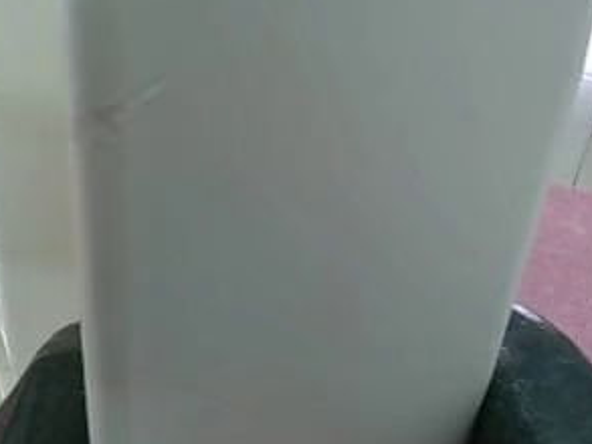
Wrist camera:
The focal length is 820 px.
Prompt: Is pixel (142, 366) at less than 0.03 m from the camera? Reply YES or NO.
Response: NO

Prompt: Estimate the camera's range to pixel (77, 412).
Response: 0.064 m

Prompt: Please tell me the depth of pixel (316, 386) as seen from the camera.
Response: 0.063 m

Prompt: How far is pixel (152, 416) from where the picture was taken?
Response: 0.061 m

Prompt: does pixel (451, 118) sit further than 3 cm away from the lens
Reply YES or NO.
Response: YES

